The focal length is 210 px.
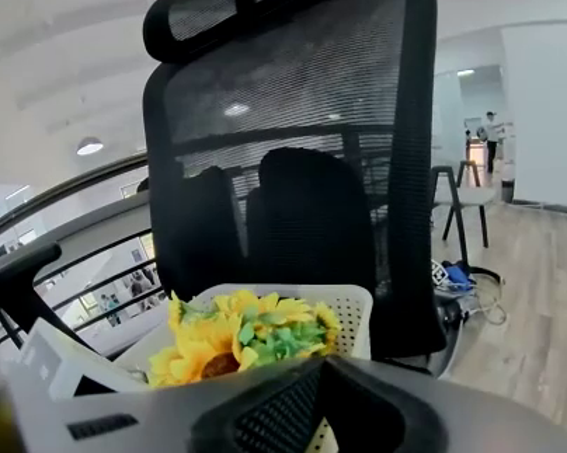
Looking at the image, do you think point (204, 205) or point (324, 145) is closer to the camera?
point (324, 145)

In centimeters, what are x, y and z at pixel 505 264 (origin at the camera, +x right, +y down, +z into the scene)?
(133.0, 19.8, 84.3)

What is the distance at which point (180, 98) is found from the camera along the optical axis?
334mm

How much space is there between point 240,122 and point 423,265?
282 mm

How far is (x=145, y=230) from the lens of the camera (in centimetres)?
43.7

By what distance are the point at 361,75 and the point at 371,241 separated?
0.182m

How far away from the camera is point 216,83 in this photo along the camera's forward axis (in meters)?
0.296

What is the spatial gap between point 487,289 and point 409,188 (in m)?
1.109

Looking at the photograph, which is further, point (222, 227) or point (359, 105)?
point (222, 227)

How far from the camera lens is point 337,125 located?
21.6 centimetres

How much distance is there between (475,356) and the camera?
47.5 centimetres

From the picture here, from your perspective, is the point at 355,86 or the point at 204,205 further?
the point at 204,205

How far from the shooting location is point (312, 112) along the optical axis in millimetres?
229

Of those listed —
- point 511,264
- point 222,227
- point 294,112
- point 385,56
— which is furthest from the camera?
point 511,264

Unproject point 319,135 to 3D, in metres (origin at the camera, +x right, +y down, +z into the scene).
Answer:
(0.037, -0.102, 0.227)

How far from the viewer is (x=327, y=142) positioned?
22.3cm

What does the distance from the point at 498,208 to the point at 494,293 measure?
1.818m

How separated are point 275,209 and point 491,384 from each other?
83.3 centimetres

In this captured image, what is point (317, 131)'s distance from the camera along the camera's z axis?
0.227 m

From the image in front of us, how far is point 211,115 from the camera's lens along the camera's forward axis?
303 millimetres

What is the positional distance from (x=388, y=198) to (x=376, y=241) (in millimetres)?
47

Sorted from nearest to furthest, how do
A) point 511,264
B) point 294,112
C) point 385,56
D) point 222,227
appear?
1. point 385,56
2. point 294,112
3. point 222,227
4. point 511,264

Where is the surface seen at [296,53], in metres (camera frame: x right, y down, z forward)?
(0.007, -0.215, 0.232)
